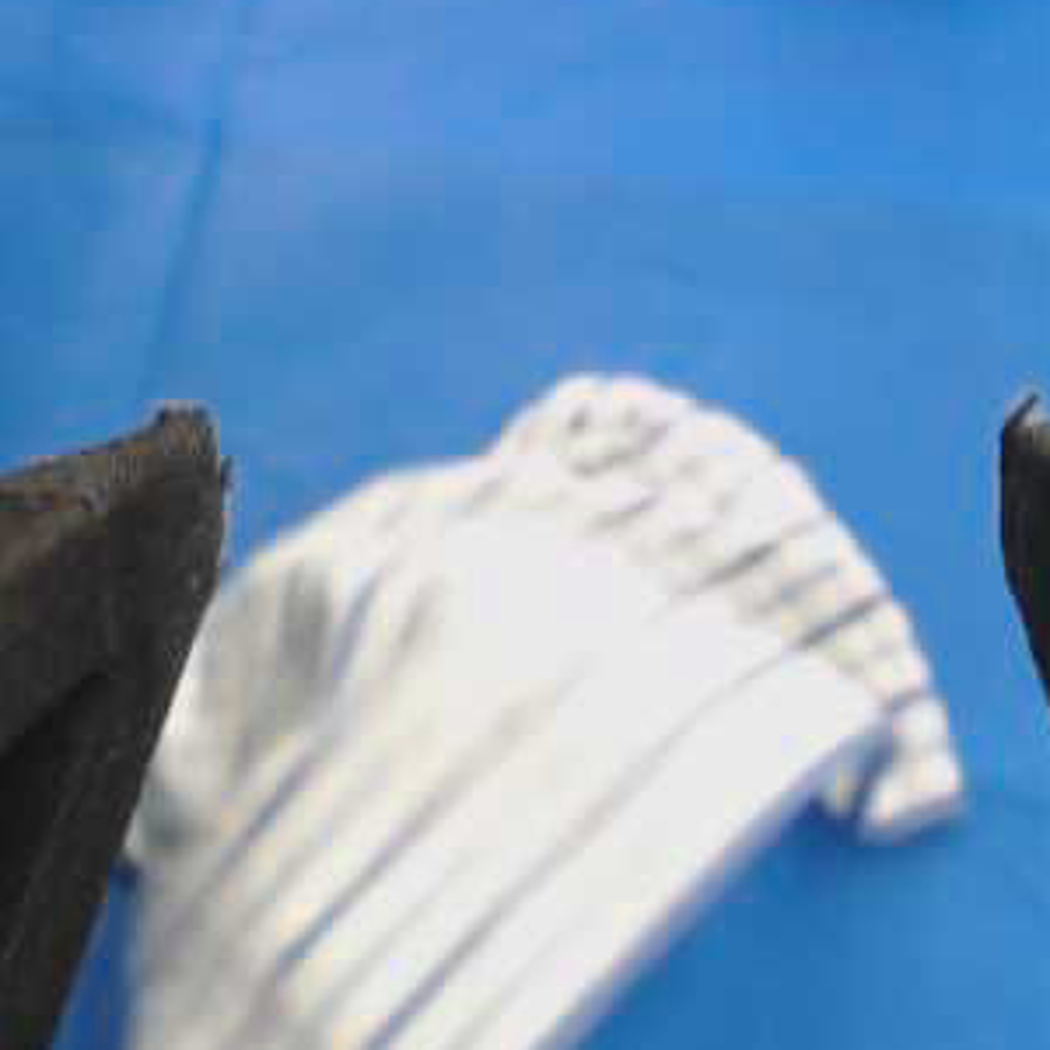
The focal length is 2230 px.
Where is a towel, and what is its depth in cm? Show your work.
Location: (512, 754)
Endpoints: (132, 999), (840, 523)
Size in pixels = √((840 - 132)² + (999 - 523)²) = 853 px
Actual size ≈ 21.8 cm
Depth = focal length · actual size / size in pixels = 2230 · 21.8 / 853 = 57.0 cm
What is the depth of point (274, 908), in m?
0.532
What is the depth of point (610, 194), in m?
0.705
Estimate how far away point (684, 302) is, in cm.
67.9
